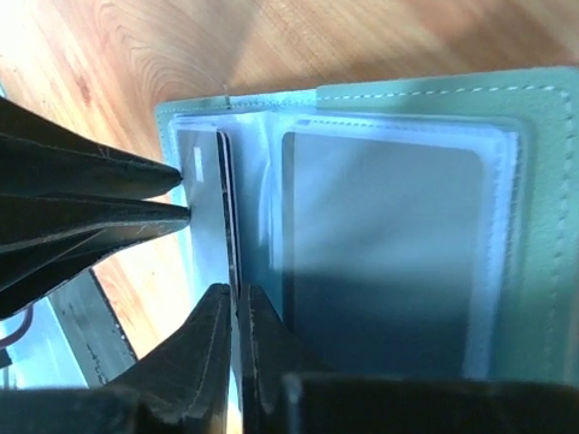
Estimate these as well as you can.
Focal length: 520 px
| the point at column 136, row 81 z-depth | 21.1 centimeters |
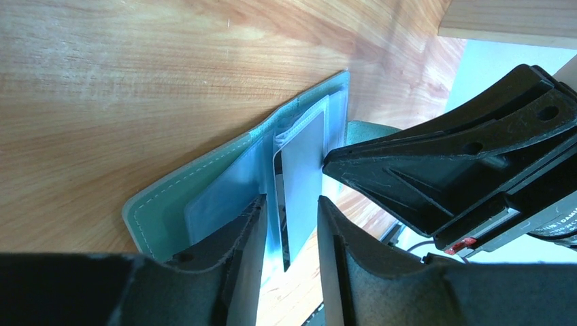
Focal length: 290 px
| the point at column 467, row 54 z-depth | 63.9 centimeters |
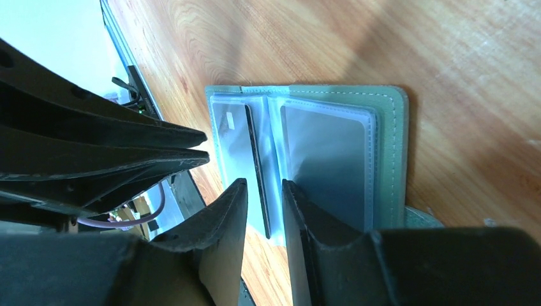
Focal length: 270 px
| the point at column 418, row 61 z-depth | 8.0 centimeters |
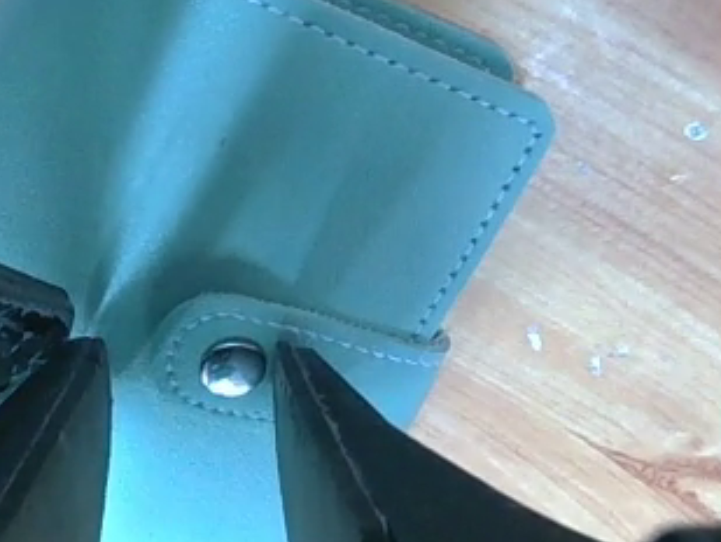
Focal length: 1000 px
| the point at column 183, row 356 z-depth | 14.6 centimeters |
